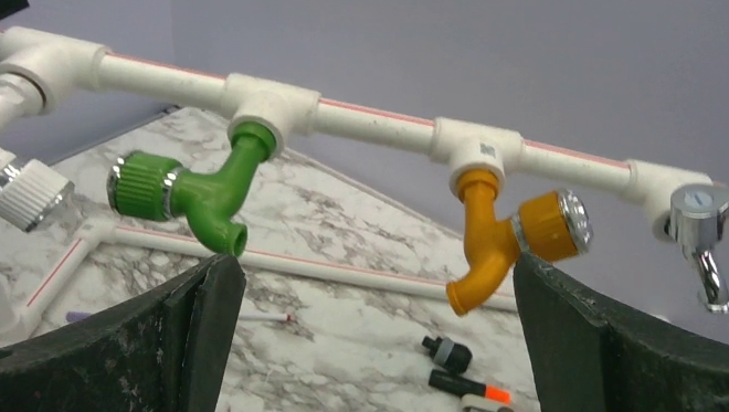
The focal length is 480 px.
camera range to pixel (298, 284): 71.2 cm.
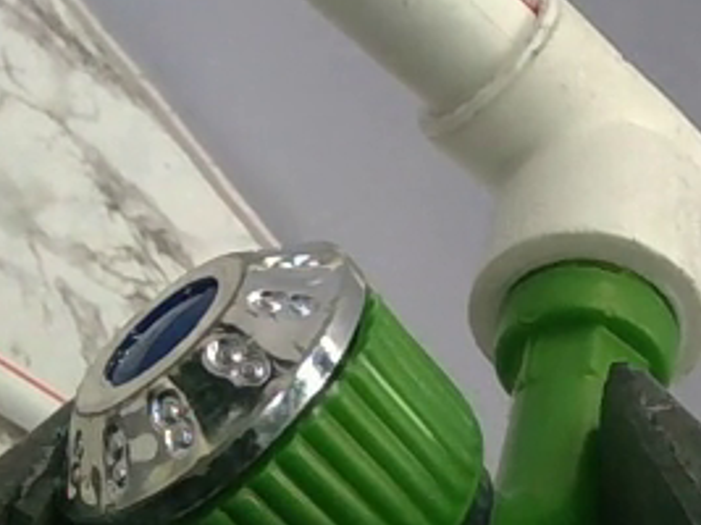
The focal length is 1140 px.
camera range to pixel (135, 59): 79.2 cm.
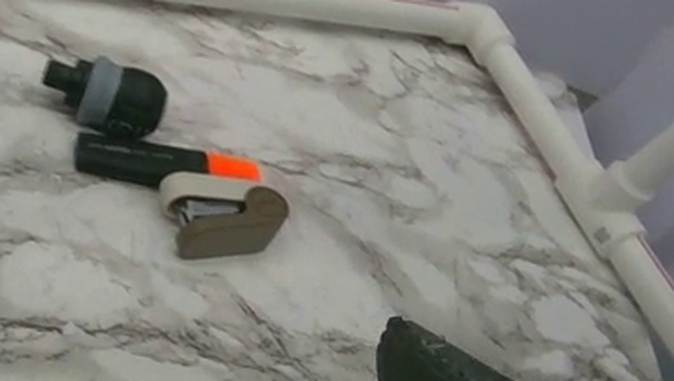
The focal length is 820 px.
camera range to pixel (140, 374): 36.3 cm.
